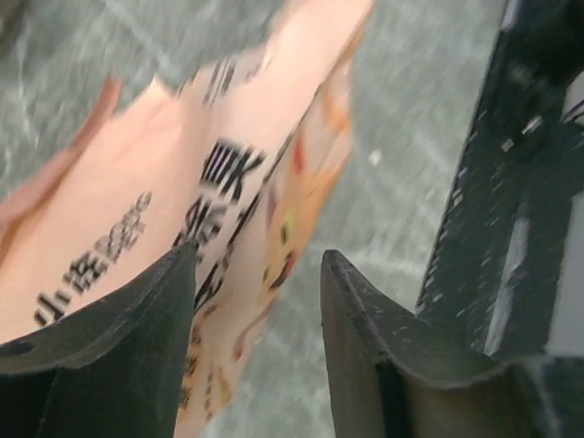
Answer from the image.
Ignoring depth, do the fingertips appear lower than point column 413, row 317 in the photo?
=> No
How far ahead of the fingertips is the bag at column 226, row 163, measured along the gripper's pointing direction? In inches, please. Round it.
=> Roughly 2 in
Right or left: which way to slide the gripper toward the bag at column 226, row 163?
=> Left
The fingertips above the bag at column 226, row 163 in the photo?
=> No
